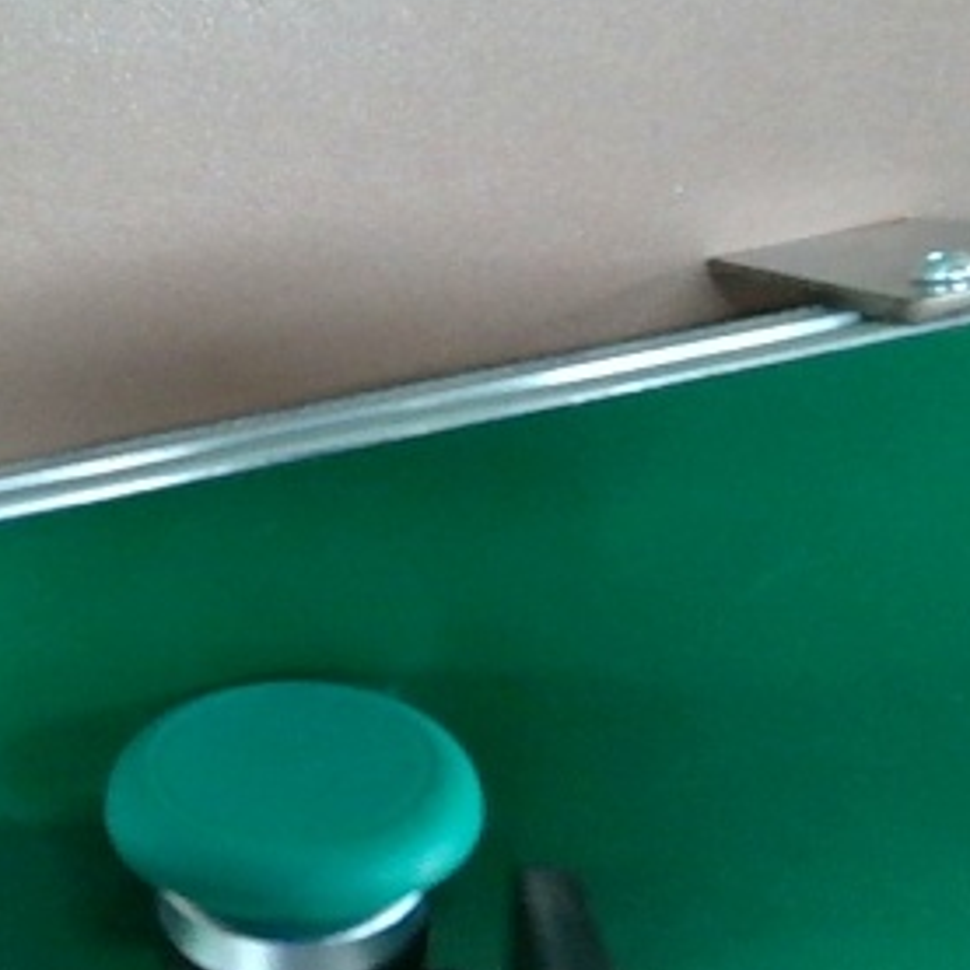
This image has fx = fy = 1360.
> A hand reaching in from which edge of the photo is more likely to knock the green button at [299, 803], left or right?
Left
> Would the green button at [299, 803] mostly fit inside a crop of the image's right half?
No
